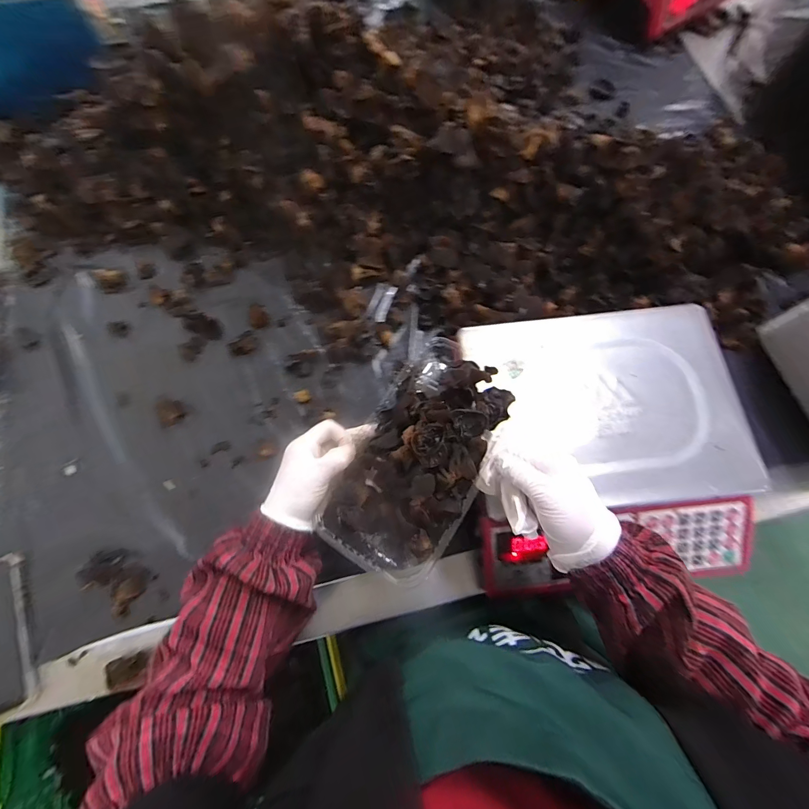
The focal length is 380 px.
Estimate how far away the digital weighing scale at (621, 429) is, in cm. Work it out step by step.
Endpoints: (485, 505), (769, 475)
Physical size ~ 32.8 cm
Size in the image = sqrt((769 - 485)**2 + (505 - 475)**2) = 286 px
Depth = focal length * physical size / size in the image = 380 * 32.8 / 286 = 43.6 cm
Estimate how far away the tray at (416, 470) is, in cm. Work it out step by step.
Endpoints: (488, 368), (364, 571)
Physical size ~ 23.5 cm
Size in the image = sqrt((488 - 364)**2 + (571 - 368)**2) = 238 px
Depth = focal length * physical size / size in the image = 380 * 23.5 / 238 = 37.5 cm
